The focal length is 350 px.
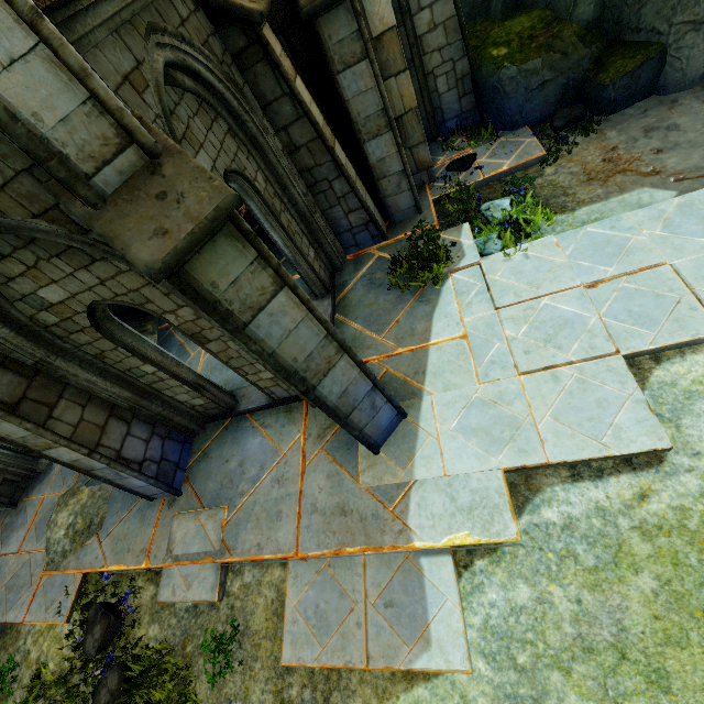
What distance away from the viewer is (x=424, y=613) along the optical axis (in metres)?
3.80

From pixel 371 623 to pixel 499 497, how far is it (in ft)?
6.63

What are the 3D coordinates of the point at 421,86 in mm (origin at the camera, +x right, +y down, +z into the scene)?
(1507, -5731, 7594)

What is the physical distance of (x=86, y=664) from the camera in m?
5.16

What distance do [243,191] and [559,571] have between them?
6.01 metres

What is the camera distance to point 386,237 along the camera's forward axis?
7.18 meters

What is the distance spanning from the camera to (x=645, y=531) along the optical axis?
11.4ft

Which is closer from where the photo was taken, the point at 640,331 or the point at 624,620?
the point at 624,620

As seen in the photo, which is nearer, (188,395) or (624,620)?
(624,620)

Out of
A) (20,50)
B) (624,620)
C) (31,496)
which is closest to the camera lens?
(20,50)

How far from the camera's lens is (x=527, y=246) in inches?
222

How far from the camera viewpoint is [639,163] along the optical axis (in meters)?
5.88

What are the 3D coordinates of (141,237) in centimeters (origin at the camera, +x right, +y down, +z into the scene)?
(-140, -76, 234)

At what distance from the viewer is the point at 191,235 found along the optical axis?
7.80 ft

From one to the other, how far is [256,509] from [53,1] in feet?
17.8

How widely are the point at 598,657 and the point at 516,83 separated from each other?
8.95 meters

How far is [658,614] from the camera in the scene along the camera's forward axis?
3164mm

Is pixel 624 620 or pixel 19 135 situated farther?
pixel 624 620

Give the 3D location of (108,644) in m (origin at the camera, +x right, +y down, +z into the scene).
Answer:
(-3.59, 4.31, 5.19)

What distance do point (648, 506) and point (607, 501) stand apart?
0.34 meters

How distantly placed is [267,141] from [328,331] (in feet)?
11.9

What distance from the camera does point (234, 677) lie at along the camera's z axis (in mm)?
4328

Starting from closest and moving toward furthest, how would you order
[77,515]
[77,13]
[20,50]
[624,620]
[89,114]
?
[20,50]
[89,114]
[77,13]
[624,620]
[77,515]
